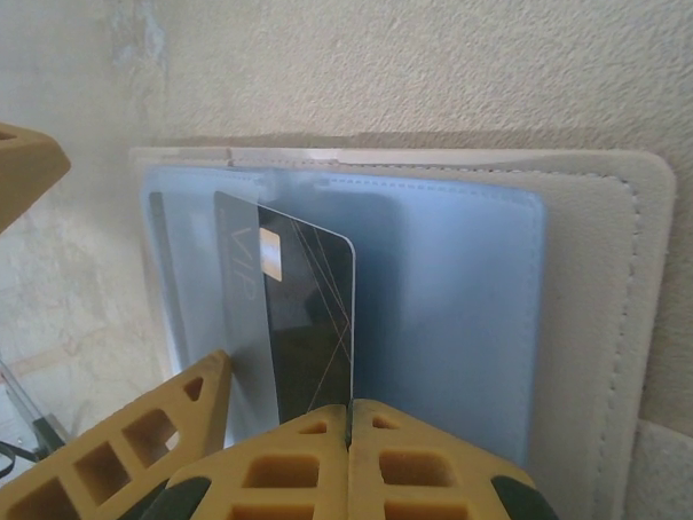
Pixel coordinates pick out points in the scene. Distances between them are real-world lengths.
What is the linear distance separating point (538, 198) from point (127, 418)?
0.325 ft

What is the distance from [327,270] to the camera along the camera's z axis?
0.308ft

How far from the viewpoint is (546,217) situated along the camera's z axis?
72mm

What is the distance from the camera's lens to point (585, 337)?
73mm

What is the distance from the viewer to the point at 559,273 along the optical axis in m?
0.073

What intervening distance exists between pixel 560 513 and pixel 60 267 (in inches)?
11.78

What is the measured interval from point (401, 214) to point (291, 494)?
2.10 inches

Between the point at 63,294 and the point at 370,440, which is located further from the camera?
the point at 63,294

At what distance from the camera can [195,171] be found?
0.449ft

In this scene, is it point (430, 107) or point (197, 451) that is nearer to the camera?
point (430, 107)

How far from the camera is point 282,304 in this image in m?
0.109

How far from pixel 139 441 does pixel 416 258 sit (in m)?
0.077

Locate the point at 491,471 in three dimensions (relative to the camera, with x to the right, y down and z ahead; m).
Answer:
(0.021, 0.031, 0.065)

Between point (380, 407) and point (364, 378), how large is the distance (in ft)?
0.063

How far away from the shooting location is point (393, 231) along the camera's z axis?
92 millimetres

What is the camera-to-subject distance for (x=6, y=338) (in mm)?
518

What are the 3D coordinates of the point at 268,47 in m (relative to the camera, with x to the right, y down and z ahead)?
(-0.018, -0.050, 0.106)

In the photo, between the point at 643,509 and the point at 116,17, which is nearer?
the point at 643,509

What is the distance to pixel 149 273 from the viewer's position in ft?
0.615

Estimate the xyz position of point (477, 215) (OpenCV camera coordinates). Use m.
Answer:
(0.023, -0.008, 0.079)

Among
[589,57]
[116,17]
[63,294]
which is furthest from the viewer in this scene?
[63,294]

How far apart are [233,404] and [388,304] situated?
7.8 cm

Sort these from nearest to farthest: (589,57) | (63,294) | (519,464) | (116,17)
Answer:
(589,57) → (519,464) → (116,17) → (63,294)
